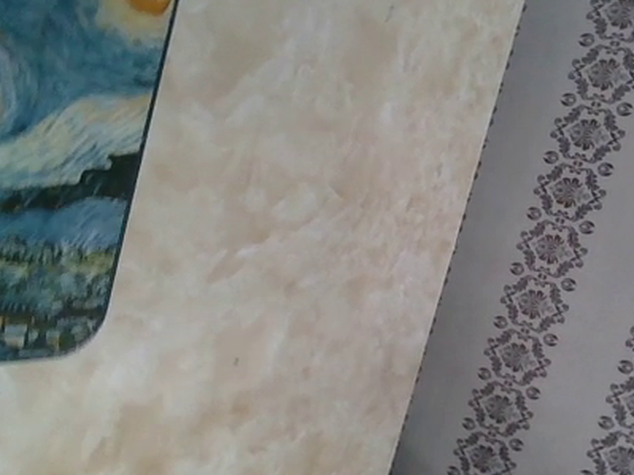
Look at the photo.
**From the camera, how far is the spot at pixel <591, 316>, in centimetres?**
The camera is 60.0 cm from the spot at pixel <591, 316>.

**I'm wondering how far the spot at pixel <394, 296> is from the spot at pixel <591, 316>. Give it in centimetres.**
About 22.3 cm.

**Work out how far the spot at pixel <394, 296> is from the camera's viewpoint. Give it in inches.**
Close to 20.7 in.

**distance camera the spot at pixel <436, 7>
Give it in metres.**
About 0.452 m from the camera.

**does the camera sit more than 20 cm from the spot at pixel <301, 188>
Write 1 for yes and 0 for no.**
1

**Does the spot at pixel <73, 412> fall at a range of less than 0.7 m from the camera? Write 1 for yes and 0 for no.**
1

